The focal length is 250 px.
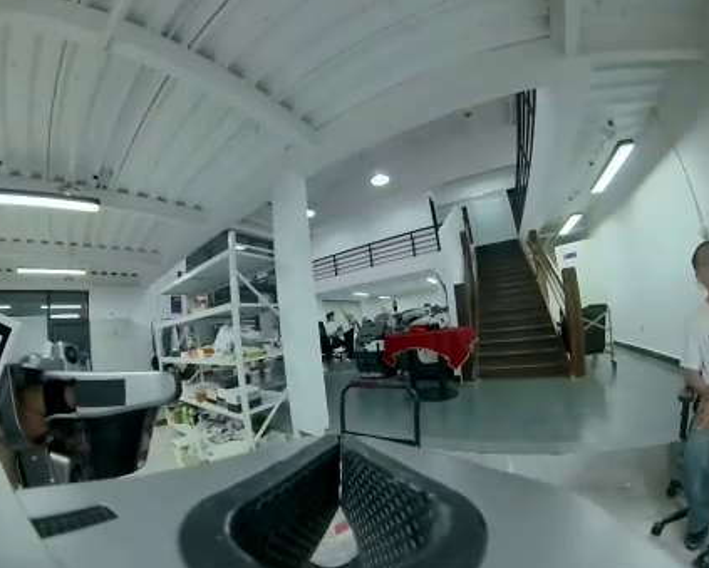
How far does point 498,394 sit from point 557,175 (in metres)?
2.690

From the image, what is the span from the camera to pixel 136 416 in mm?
148

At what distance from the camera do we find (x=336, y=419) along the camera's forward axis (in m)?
2.218

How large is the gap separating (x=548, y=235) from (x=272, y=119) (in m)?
5.406

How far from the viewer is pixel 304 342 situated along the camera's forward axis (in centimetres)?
202.9

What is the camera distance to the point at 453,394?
8.441 feet

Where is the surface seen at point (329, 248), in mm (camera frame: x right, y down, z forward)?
(-918, -1298, 9286)

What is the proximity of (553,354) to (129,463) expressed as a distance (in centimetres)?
391.3

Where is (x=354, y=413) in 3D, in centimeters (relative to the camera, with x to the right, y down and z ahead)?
(0.6, 133.5, 242.0)

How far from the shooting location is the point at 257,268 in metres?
2.382

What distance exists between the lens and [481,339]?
361.3 centimetres

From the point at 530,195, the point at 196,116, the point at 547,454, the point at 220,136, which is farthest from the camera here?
the point at 530,195

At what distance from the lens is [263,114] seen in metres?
1.584

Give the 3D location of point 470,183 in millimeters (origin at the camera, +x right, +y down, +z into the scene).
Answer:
(3718, -3301, 7699)

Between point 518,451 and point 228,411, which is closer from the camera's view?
point 518,451

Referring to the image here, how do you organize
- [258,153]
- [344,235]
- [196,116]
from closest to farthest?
[196,116] < [258,153] < [344,235]

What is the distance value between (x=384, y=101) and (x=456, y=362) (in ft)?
7.664

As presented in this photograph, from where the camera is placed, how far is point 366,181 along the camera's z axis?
25.172 ft

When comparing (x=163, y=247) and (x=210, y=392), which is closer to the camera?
(x=210, y=392)

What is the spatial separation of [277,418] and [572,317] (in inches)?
141.20

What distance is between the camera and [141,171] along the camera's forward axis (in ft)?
6.506

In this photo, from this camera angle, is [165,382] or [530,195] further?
[530,195]

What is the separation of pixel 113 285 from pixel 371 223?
7564mm
